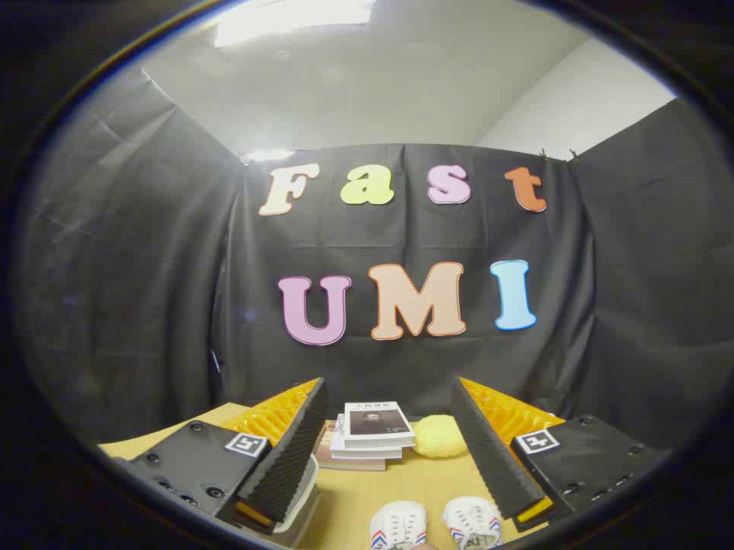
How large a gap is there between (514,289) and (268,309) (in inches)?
40.56

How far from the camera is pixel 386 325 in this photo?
935 millimetres

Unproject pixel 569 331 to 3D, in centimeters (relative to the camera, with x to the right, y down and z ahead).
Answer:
(82.3, 26.0, 76.0)

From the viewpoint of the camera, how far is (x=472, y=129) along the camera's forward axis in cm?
170.4

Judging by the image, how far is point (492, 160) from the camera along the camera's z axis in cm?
101.6

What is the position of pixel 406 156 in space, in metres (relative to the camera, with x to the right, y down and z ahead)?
(0.176, -0.667, 1.095)

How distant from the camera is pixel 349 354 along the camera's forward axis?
3.077ft

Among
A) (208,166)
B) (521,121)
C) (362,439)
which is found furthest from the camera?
(521,121)

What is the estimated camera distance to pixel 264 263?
1081mm

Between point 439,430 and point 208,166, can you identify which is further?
point 208,166

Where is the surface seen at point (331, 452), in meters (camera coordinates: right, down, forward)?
(-0.102, 0.481, 0.450)

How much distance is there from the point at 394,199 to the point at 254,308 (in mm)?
821

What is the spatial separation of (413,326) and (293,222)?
2.420ft

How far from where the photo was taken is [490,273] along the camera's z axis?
91.2 cm

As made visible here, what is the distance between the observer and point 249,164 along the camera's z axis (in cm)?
122.1

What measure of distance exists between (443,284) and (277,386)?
2.779ft

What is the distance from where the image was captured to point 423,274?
95.5cm

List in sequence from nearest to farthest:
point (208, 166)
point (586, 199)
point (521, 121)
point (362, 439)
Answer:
point (362, 439), point (586, 199), point (208, 166), point (521, 121)

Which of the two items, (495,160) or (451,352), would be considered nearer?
(451,352)

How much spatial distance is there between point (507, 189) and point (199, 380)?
1.677 m

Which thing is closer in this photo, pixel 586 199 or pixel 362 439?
pixel 362 439

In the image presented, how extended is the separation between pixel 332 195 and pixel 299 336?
2.389 feet

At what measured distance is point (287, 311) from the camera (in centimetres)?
101.6
